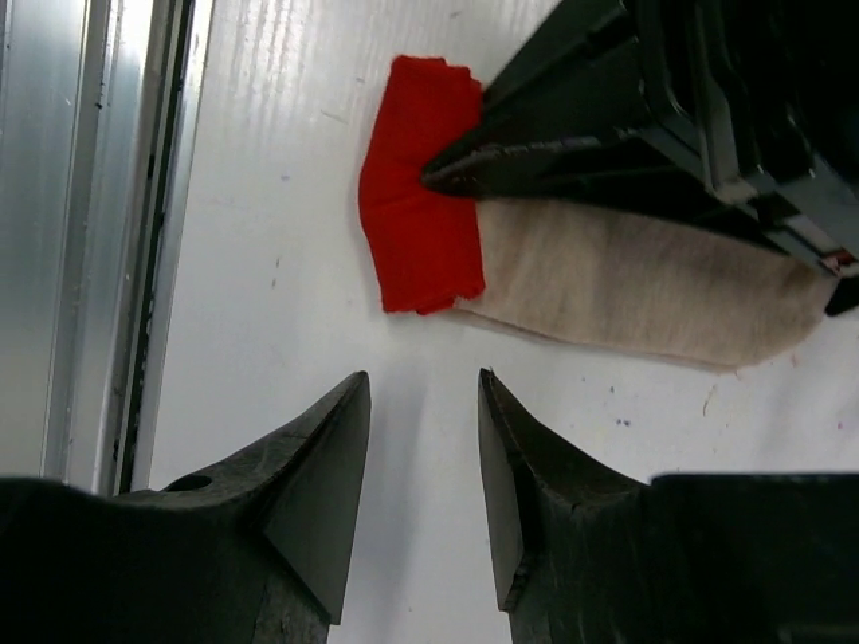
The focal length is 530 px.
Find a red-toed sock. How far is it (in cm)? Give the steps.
Location: (422, 231)
Endpoints: (418, 59), (422, 312)
Span in the image = sqrt((422 - 418)^2 + (312 - 59)^2) = 253 px
True span: about 7.9 cm
Distance from the camera = focal length * true span / span in the image = 530 * 7.9 / 253 = 16.5 cm
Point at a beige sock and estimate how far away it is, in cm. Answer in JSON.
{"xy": [577, 274], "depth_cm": 20.1}
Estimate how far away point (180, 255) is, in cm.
18.2
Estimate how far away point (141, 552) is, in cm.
4.5
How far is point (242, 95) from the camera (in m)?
0.174
